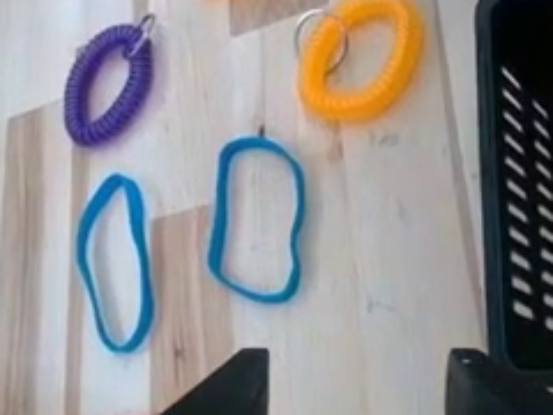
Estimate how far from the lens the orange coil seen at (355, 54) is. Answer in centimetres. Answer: 29.6 centimetres
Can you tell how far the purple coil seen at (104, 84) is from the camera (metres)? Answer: 0.356 metres
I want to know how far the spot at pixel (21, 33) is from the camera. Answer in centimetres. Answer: 39.8 centimetres
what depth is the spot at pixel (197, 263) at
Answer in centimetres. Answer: 30.1 centimetres
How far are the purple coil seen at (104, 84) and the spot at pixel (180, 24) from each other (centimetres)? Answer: 4.6 centimetres
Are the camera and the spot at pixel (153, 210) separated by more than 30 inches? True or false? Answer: false
